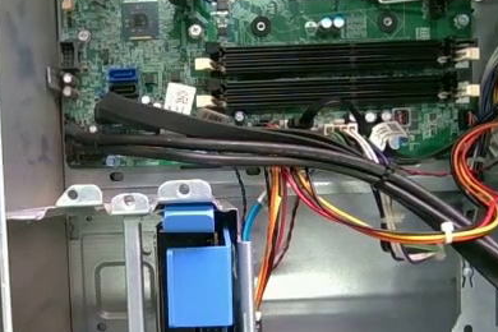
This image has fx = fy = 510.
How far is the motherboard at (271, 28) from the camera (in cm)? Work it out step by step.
Physical span ≈ 24.5 cm
Edges: (59, 28), (473, 28)
Apparent span = 473 - 59 = 414 px
Distance from the camera = focal length · physical span / apparent span = 510 · 24.5 / 414 = 30.2 cm
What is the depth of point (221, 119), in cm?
24.1
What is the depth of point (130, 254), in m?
0.17
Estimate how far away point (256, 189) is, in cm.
30.9
